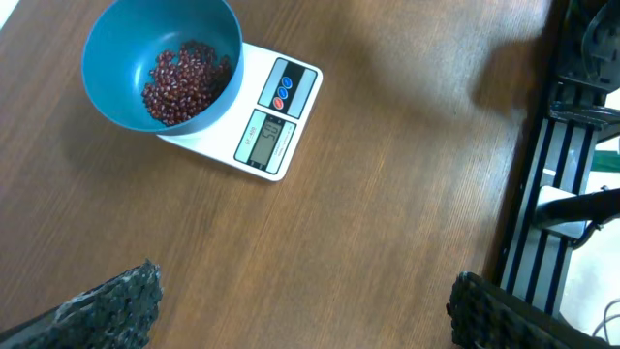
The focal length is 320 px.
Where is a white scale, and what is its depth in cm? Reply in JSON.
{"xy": [250, 140], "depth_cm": 37.5}
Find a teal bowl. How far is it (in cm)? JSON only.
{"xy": [142, 27], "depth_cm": 36.1}
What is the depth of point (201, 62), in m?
0.378
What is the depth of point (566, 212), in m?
0.306
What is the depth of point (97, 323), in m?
0.068
